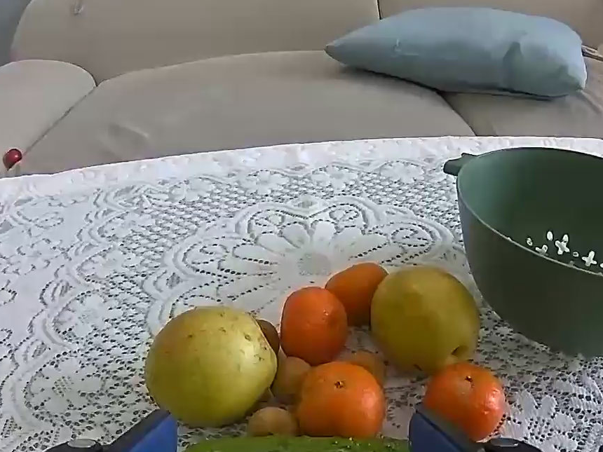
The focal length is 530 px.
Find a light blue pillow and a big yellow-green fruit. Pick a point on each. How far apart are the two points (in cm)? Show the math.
Light blue pillow: pixel (447, 49), depth ≈ 77.3 cm
Big yellow-green fruit: pixel (209, 365), depth ≈ 25.5 cm
Offset in the image plane ≈ 53.2 cm
Depth offset = 77.3 − 25.5 = 51.8 cm
Total distance = √(offset in the image plane² + depth offset²) = √(53.2² + 51.8²) = 74.3 cm
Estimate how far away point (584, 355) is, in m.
0.30
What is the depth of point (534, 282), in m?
0.28
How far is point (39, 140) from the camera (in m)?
0.80
